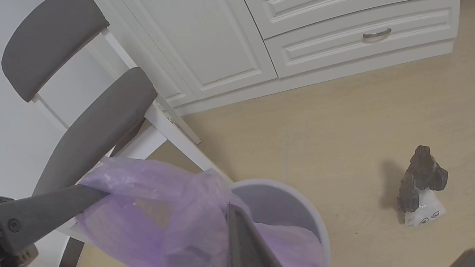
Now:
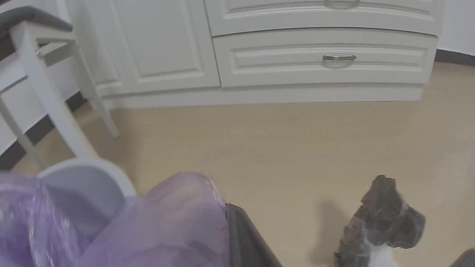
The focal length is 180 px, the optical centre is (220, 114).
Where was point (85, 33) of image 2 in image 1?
[141, 62]
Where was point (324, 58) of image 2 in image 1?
[364, 36]
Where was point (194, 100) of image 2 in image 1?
[256, 93]
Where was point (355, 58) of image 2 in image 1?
[391, 30]
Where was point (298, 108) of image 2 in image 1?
[348, 82]
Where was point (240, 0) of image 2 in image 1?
[282, 3]
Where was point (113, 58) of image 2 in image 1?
[172, 76]
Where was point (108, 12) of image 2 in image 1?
[157, 39]
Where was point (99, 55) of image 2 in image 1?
[157, 77]
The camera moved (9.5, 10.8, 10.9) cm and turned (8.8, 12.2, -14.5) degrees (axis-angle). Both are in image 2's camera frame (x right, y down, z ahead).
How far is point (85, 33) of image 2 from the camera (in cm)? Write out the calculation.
Same point in image 1: (141, 62)
Lens distortion: too large to triangulate
Estimated depth ≈ 62.3 cm
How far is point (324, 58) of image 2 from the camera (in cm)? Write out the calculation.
Same point in image 1: (364, 36)
Lens distortion: too large to triangulate
Estimated depth ≈ 49.9 cm
